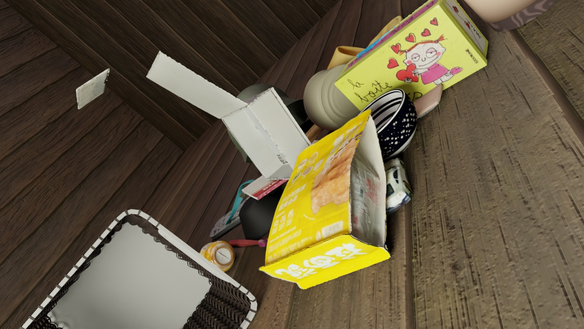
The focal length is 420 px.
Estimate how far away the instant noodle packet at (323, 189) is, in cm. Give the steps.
Opposite edges: (368, 111), (260, 270)
True span parallel to the image plane: about 26.3 cm
Span in the image = sqrt((368 - 260)^2 + (270 - 111)^2) = 192 px
Depth = focal length * true span / span in the image = 420 * 26.3 / 192 = 57.5 cm
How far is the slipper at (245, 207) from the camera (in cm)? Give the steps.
Opposite edges: (209, 237), (281, 190)
True span parallel to the image plane: about 20.8 cm
Span in the image = sqrt((281 - 209)^2 + (237 - 190)^2) = 86 px
Depth = focal length * true span / span in the image = 420 * 20.8 / 86 = 101.6 cm
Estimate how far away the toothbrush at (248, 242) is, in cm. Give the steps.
Opposite edges: (228, 242), (267, 240)
True span parallel to the image plane: about 7.9 cm
Span in the image = sqrt((267 - 228)^2 + (242 - 240)^2) = 39 px
Depth = focal length * true span / span in the image = 420 * 7.9 / 39 = 85.1 cm
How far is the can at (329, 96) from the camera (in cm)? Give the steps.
Opposite edges: (320, 70), (339, 128)
True span parallel to the image plane: about 12.2 cm
Span in the image = sqrt((339 - 320)^2 + (128 - 70)^2) = 61 px
Depth = focal length * true span / span in the image = 420 * 12.2 / 61 = 84.0 cm
